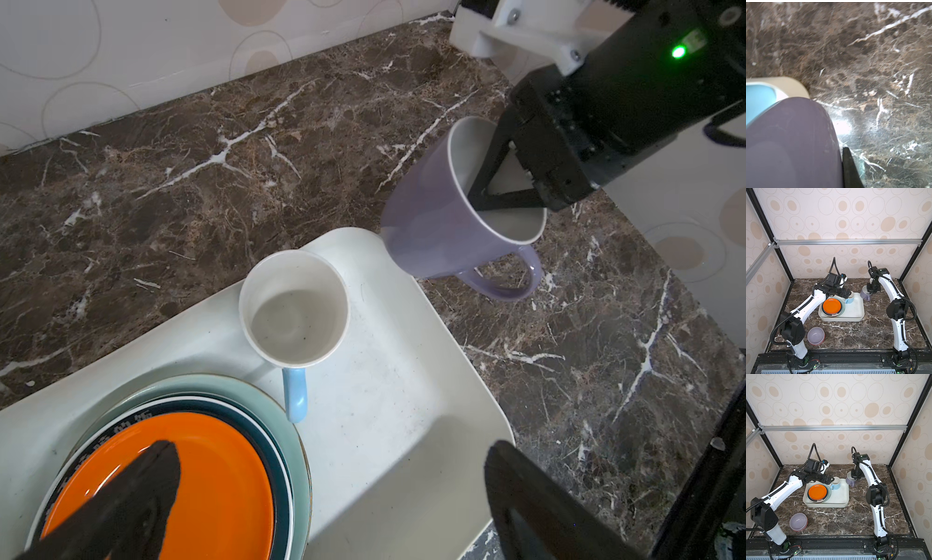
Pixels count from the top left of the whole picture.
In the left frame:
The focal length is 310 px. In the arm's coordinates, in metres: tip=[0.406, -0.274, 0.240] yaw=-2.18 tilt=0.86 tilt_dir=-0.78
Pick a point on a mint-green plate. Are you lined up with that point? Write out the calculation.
Mint-green plate: at (292, 437)
Where the gripper would land if lowered vertically: (285, 429)
Error right in the image ≈ 0.006 m
Error up in the image ≈ -0.007 m
Image right, in the arm's axes = (cos(yaw), sin(yaw)) = (cos(-2.18), sin(-2.18)) = (-0.572, -0.820)
Image up, in the arm's axes = (-sin(yaw), cos(yaw)) = (0.820, -0.572)
Move = error right × image right + error up × image up = 0.006 × (-0.572, -0.820) + (-0.007) × (0.820, -0.572) = (-0.009, -0.001) m
Goal = tip + move = (0.406, -0.274) + (-0.009, -0.001) = (0.397, -0.275) m
Distance to move = √((-0.009)² + (-0.001)²) = 0.009 m
Lined up (within 0.02 m)? 0.009 < 0.02, so yes
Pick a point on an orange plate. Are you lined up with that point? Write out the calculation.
Orange plate: at (218, 485)
Where the gripper would land if lowered vertically: (285, 429)
Error right in the image ≈ -0.052 m
Error up in the image ≈ -0.036 m
Image right, in the arm's axes = (cos(yaw), sin(yaw)) = (cos(-2.18), sin(-2.18)) = (-0.572, -0.820)
Image up, in the arm's axes = (-sin(yaw), cos(yaw)) = (0.820, -0.572)
Move = error right × image right + error up × image up = -0.052 × (-0.572, -0.820) + (-0.036) × (0.820, -0.572) = (0.000, 0.063) m
Goal = tip + move = (0.406, -0.274) + (0.000, 0.063) = (0.406, -0.211) m
Distance to move = √(0.000² + 0.063²) = 0.063 m
Lined up (within 0.02 m)? 0.063 ≥ 0.02, so no
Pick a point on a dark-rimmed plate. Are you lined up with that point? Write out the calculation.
Dark-rimmed plate: at (281, 465)
Where the gripper would land if lowered vertically: (285, 429)
Error right in the image ≈ -0.003 m
Error up in the image ≈ -0.025 m
Image right, in the arm's axes = (cos(yaw), sin(yaw)) = (cos(-2.18), sin(-2.18)) = (-0.572, -0.820)
Image up, in the arm's axes = (-sin(yaw), cos(yaw)) = (0.820, -0.572)
Move = error right × image right + error up × image up = -0.003 × (-0.572, -0.820) + (-0.025) × (0.820, -0.572) = (-0.019, 0.017) m
Goal = tip + move = (0.406, -0.274) + (-0.019, 0.017) = (0.387, -0.257) m
Distance to move = √((-0.019)² + 0.017²) = 0.025 m
Lined up (within 0.02 m)? 0.025 ≥ 0.02, so no
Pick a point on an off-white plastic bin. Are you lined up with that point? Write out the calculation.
Off-white plastic bin: at (397, 411)
Where the gripper would land if lowered vertically: (285, 429)
Error right in the image ≈ 0.117 m
Error up in the image ≈ 0.013 m
Image right, in the arm's axes = (cos(yaw), sin(yaw)) = (cos(-2.18), sin(-2.18)) = (-0.572, -0.820)
Image up, in the arm's axes = (-sin(yaw), cos(yaw)) = (0.820, -0.572)
Move = error right × image right + error up × image up = 0.117 × (-0.572, -0.820) + 0.013 × (0.820, -0.572) = (-0.056, -0.103) m
Goal = tip + move = (0.406, -0.274) + (-0.056, -0.103) = (0.350, -0.377) m
Distance to move = √((-0.056)² + (-0.103)²) = 0.117 m
Lined up (within 0.02 m)? 0.117 ≥ 0.02, so no
